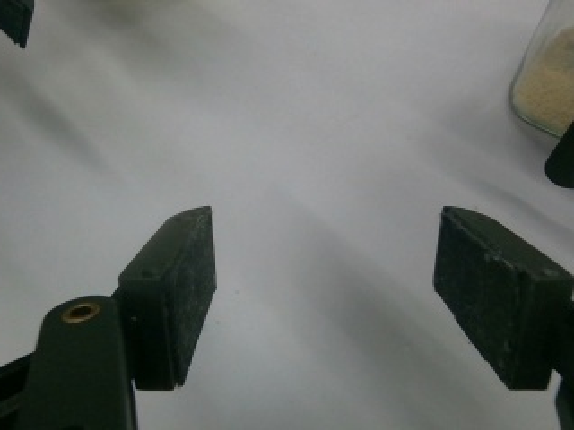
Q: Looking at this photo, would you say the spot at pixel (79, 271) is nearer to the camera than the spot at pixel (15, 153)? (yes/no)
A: yes
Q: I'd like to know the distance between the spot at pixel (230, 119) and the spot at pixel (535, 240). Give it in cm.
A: 14.3
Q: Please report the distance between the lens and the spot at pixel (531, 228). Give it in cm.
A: 14.4
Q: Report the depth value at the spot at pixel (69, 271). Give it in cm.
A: 16.6
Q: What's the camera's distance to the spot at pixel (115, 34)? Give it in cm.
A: 24.2
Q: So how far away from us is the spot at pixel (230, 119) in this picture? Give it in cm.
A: 19.4
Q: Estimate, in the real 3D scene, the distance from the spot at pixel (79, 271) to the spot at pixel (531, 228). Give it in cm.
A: 18.2
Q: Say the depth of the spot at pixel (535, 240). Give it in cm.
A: 14.2
